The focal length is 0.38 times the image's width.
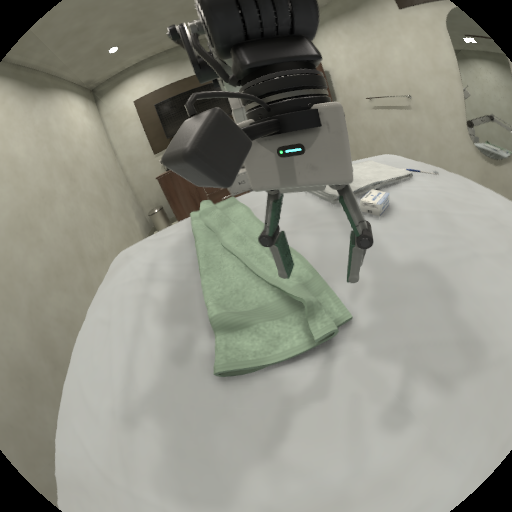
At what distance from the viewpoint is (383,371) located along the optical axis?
6.64 inches

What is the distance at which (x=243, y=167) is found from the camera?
0.934m

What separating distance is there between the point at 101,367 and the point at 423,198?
953 millimetres

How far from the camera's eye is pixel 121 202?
197.2 cm

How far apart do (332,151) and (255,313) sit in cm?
24.8

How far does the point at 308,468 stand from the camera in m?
0.107

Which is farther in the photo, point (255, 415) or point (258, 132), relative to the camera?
point (255, 415)

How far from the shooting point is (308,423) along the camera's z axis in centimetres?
15.3

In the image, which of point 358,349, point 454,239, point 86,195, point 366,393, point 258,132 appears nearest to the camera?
point 258,132

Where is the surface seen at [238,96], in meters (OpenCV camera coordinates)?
(-0.008, -0.077, 0.071)

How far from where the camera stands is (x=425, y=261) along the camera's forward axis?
0.859 ft

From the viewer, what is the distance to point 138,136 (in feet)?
6.502

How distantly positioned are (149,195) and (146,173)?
340mm

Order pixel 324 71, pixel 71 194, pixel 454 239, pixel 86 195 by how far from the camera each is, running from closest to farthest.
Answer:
pixel 454 239, pixel 71 194, pixel 86 195, pixel 324 71

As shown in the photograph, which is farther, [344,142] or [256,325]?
[256,325]

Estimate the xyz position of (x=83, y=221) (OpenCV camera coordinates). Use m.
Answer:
(-1.494, -0.299, 1.186)

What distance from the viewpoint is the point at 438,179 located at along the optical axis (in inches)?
18.92

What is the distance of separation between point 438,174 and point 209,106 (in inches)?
103.34

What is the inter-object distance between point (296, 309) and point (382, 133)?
253.1 centimetres

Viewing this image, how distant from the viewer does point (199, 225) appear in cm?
64.1

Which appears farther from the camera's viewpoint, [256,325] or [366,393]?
[256,325]

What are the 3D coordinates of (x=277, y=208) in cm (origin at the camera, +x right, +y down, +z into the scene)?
(1.9, -4.3, 17.0)

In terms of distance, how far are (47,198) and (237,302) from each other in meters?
1.627
